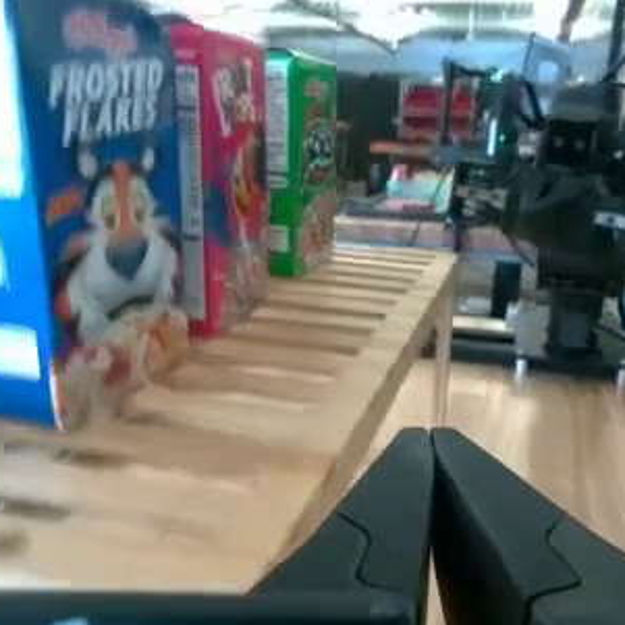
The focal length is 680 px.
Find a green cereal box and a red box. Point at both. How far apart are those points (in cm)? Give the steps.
Green cereal box: pixel (302, 77), depth ~ 36.7 cm
Red box: pixel (219, 59), depth ~ 26.1 cm
Offset in the image plane ~ 4.0 cm
Depth offset = 36.7 - 26.1 = 10.6 cm
Total distance = sqrt(offset in the image plane**2 + depth offset**2) = sqrt(4.0**2 + 10.6**2) = 11.3 cm
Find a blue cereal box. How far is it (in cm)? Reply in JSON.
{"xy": [30, 55], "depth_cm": 16.4}
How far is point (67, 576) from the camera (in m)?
0.135
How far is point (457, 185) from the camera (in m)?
0.610
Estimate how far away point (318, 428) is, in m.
0.205
